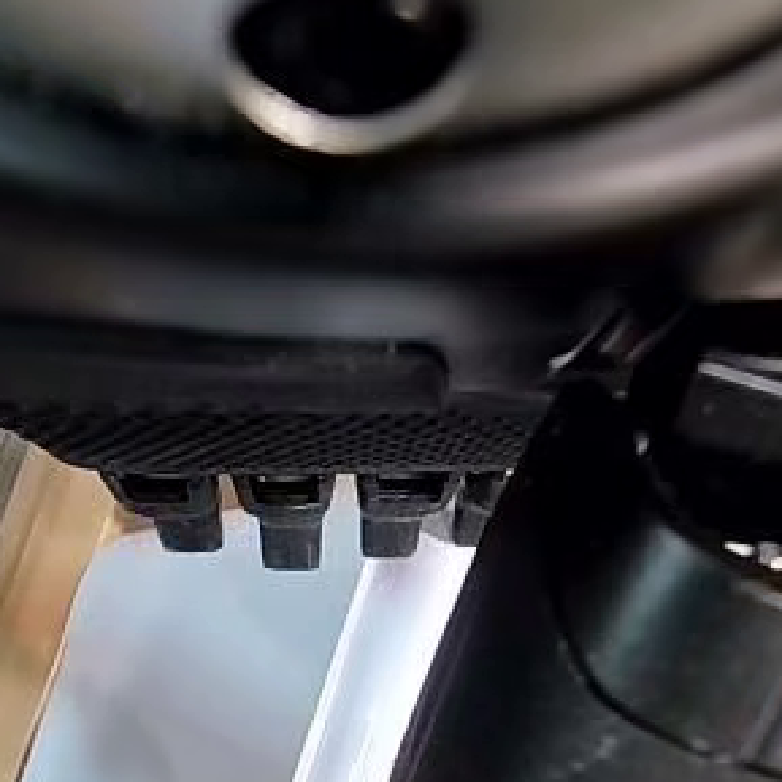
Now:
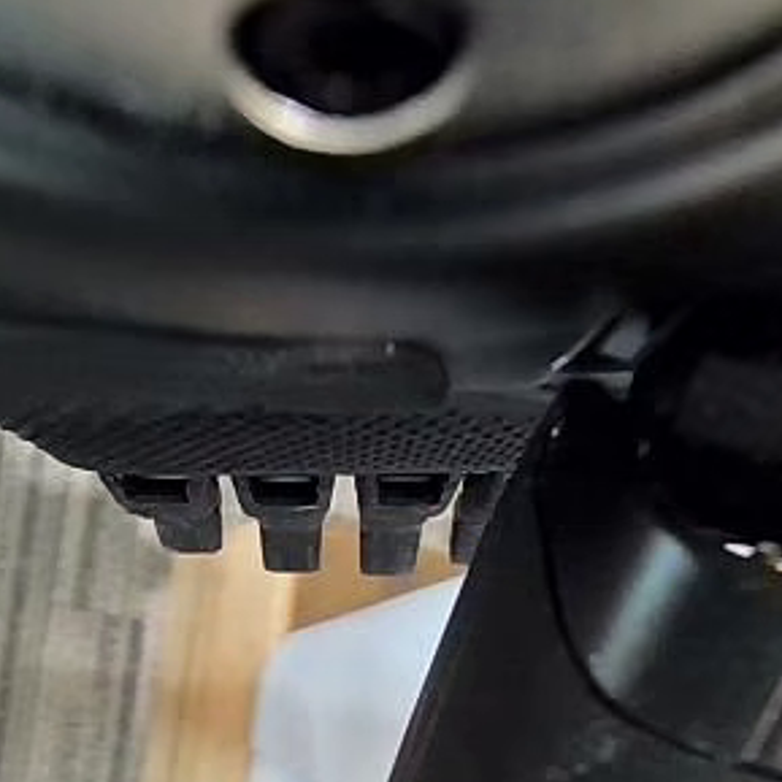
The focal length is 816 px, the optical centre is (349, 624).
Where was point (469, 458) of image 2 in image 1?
on the gripper
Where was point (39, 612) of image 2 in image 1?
out of view
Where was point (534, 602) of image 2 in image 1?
on the gripper
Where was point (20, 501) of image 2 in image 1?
out of view
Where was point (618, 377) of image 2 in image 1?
on the gripper
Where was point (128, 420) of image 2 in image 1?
on the gripper
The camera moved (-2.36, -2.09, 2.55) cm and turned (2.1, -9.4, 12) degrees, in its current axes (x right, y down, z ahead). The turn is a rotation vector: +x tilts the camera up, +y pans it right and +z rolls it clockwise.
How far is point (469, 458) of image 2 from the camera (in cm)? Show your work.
Same point in image 1: it moves with the camera, so can't triangulate
Depth ≈ 10.5 cm
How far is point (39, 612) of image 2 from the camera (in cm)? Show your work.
Same point in image 1: out of view, so can't triangulate
Depth ≈ 54.5 cm
